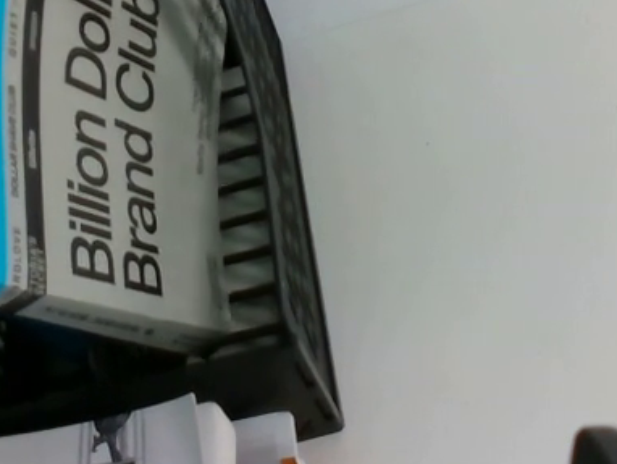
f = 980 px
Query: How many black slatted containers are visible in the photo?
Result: One container.
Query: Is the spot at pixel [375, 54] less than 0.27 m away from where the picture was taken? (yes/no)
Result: No
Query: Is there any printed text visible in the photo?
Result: Yes, there is.
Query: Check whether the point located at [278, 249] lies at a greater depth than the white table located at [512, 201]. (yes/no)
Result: No
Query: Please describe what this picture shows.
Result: The picture shows a pale box or book with large dark lettering resting in a black slatted container, beside a plain white surface.
